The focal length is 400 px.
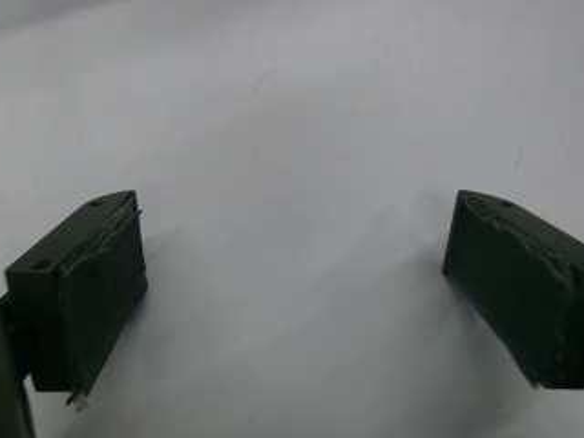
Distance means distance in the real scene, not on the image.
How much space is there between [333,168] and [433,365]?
0.060 m

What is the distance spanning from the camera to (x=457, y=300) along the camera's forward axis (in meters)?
0.105

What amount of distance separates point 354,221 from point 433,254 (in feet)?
0.075

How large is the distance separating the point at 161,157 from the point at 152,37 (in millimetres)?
54

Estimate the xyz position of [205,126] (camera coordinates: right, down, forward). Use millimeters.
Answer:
(-28, -29, 125)

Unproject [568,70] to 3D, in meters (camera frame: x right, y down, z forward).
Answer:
(0.098, -0.053, 0.145)

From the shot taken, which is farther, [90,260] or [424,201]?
[424,201]

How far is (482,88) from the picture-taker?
0.139 m

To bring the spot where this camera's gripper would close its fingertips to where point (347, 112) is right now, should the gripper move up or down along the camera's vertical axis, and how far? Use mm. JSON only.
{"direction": "up", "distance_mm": 41}

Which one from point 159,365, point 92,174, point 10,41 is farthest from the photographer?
point 10,41

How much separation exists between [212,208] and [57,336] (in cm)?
5.7

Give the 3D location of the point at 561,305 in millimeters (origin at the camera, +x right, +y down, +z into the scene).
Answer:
(42, 13, 63)

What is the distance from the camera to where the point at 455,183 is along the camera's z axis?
12.1 centimetres

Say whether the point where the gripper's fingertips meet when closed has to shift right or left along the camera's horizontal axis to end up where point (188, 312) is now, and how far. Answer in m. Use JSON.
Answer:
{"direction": "left", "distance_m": 0.030}

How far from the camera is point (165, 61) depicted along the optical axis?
0.136m

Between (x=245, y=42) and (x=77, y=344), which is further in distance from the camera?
(x=245, y=42)

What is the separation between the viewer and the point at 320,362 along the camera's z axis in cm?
9.6

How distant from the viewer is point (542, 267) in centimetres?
6.8

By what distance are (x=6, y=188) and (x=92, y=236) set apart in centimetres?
6.3

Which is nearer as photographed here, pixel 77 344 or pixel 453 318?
pixel 77 344

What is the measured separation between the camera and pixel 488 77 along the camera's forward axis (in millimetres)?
141

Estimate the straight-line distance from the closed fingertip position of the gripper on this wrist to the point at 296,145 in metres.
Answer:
0.032

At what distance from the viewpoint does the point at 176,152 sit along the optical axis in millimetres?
120

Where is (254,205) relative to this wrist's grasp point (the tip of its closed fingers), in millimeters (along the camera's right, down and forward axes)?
(-15, -10, 1)

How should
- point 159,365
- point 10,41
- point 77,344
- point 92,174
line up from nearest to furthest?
point 77,344
point 159,365
point 92,174
point 10,41

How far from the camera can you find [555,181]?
123 millimetres
